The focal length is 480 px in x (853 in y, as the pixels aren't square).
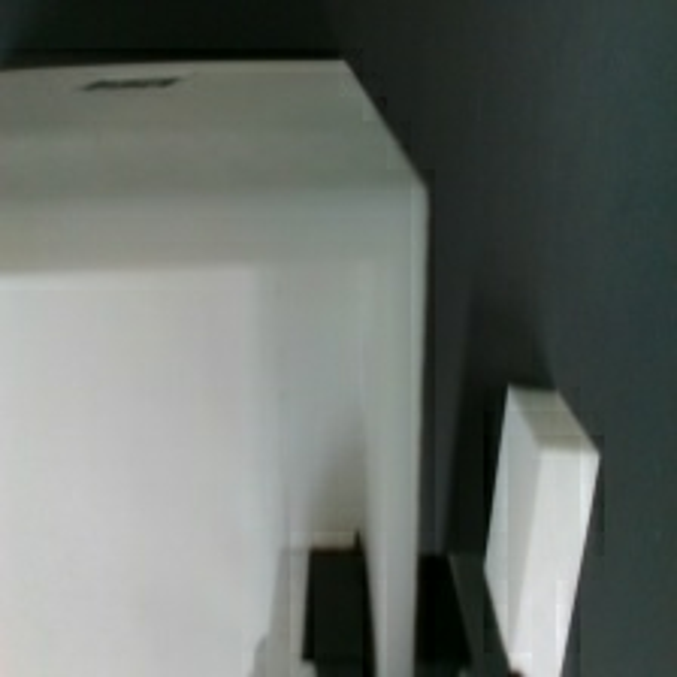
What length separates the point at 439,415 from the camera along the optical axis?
0.192 m

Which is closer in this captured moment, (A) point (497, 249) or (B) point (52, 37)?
(B) point (52, 37)

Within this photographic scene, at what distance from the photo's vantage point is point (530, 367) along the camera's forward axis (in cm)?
19.0

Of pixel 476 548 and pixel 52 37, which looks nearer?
pixel 52 37

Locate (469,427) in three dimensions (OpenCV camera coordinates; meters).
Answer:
(0.051, 0.022, 0.194)

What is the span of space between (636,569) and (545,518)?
77 mm

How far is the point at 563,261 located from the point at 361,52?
0.292ft

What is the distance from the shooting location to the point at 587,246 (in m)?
0.182

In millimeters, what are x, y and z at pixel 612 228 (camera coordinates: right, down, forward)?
(101, -22, 181)

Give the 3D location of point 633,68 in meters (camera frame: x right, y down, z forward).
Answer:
(0.102, -0.053, 0.169)

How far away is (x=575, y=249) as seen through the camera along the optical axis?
0.596 ft

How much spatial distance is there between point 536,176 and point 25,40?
0.176 m

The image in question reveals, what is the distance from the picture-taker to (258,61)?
6.27 inches

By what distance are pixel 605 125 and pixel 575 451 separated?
0.067 metres

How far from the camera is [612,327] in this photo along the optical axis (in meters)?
0.189

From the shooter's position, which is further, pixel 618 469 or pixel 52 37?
pixel 618 469

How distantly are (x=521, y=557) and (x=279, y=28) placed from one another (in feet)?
0.443

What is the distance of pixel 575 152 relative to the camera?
174 mm

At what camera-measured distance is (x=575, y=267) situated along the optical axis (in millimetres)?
183

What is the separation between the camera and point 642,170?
0.581 feet

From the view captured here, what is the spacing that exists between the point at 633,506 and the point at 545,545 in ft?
0.210
